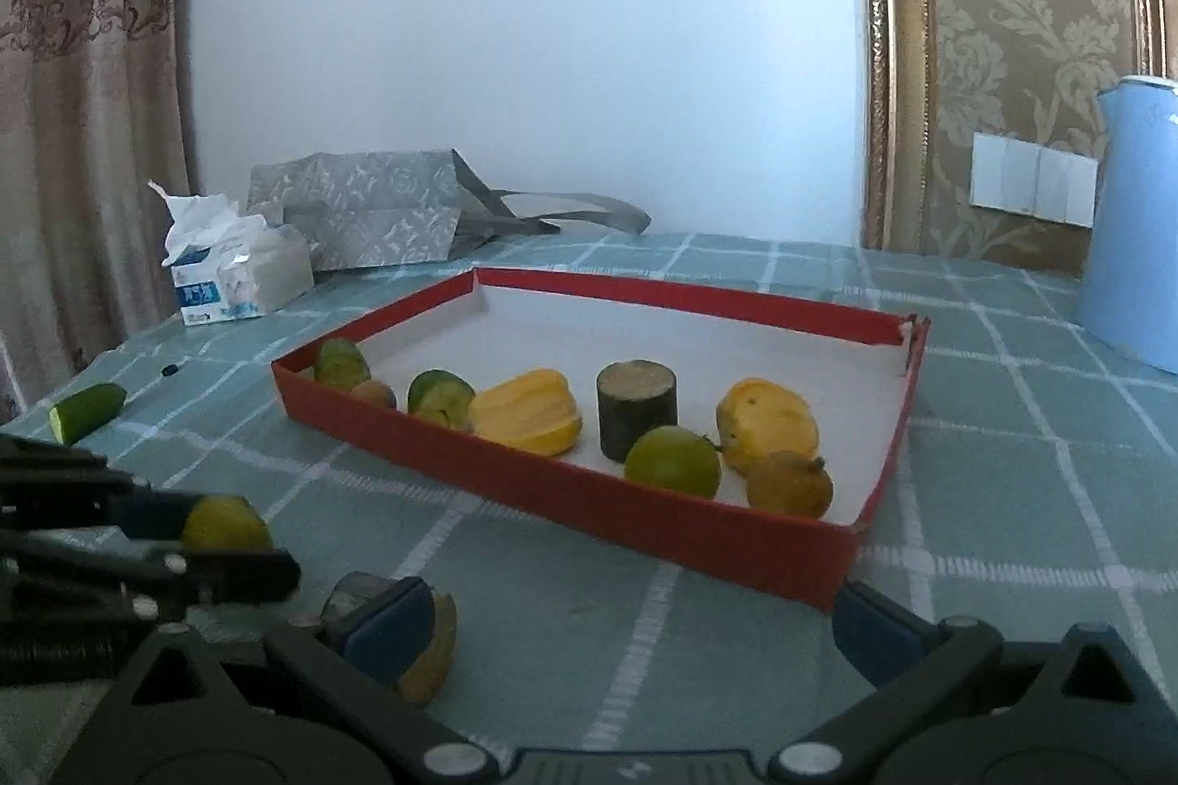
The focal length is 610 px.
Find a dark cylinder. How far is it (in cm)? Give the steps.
Position in the image: (634, 409)
Edge pixels: (599, 413), (676, 408)
Size in the image = √((676 - 599)² + (413 - 408)²) = 77 px
True size ≈ 3.3 cm
Distance from the camera = focal length × true size / size in the image = 610 × 3.3 / 77 = 26.1 cm
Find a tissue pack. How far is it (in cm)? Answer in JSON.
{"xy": [236, 273], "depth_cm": 47.6}
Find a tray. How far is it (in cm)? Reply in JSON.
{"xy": [652, 525], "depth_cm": 20.3}
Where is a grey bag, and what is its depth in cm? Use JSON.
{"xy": [366, 208], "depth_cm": 56.8}
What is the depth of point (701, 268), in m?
0.52
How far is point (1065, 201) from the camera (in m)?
0.56
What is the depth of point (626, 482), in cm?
19.8
